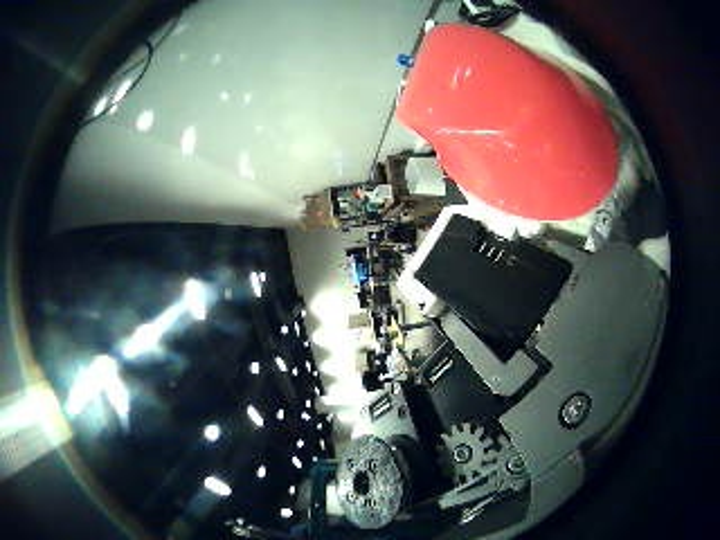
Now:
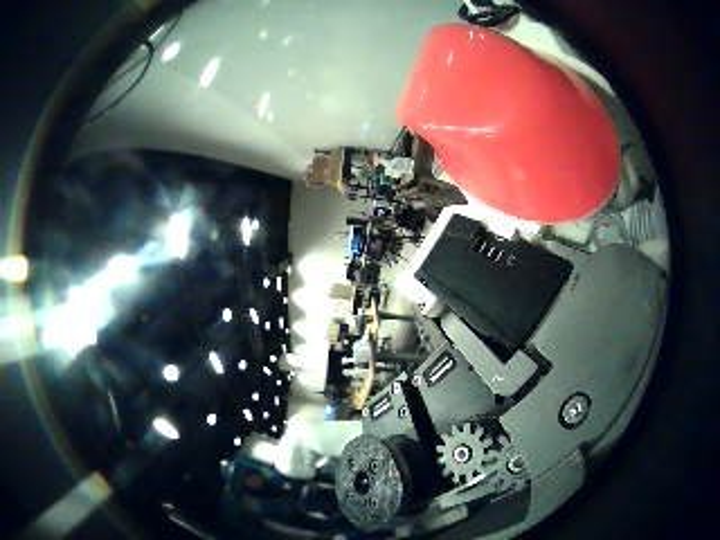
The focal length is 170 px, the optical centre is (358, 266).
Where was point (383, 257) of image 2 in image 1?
[389, 275]
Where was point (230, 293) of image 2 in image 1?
[252, 346]
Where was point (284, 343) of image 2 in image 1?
[316, 386]
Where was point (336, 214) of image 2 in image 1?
[335, 250]
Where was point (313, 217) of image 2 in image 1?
[314, 257]
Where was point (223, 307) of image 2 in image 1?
[249, 360]
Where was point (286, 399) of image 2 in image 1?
[332, 440]
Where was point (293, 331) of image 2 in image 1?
[322, 372]
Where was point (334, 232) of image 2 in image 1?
[337, 266]
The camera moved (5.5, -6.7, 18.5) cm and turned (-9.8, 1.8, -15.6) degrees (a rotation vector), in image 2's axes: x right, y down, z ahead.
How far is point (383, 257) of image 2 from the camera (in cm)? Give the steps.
In image 1: (389, 275)
Lens distortion: small
Corrected for the turn = (389, 275) rotated by (9.8, -1.8, 15.6) degrees = (384, 253)
Parallax in y = 253 − 257 = -4 px, too small to triangulate
Depth ≈ 475.7 cm
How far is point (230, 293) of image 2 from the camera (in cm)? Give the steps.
In image 1: (252, 346)
Lens distortion: too large to triangulate
Depth ≈ 374.6 cm
